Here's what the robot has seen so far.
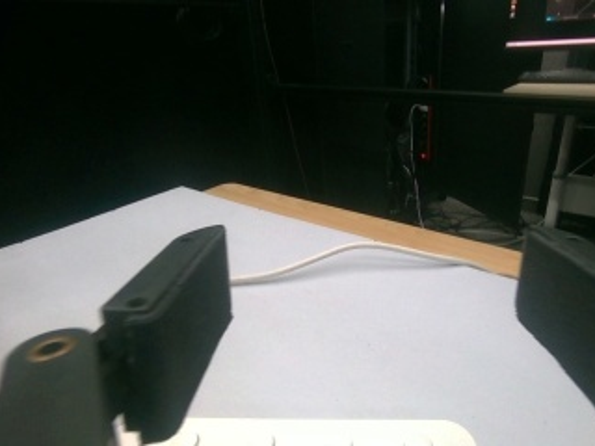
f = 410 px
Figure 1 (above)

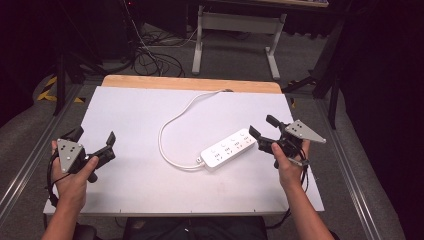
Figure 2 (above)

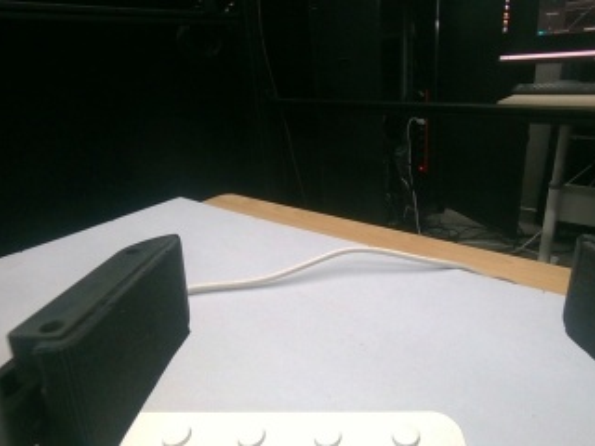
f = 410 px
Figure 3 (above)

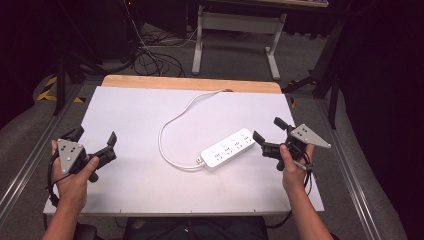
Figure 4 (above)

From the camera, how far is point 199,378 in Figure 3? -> Looks like 31.6 cm.
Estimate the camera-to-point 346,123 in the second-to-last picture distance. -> I'd estimate 167.4 cm.
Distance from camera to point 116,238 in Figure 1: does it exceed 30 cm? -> yes
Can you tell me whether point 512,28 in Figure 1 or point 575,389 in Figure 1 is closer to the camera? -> Point 575,389 in Figure 1 is closest.
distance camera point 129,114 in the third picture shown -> Close to 117.2 cm.
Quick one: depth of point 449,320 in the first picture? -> Close to 34.8 cm.
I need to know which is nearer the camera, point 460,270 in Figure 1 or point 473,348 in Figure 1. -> The closer one is point 473,348 in Figure 1.
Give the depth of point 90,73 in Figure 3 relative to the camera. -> The depth is 106.1 cm.
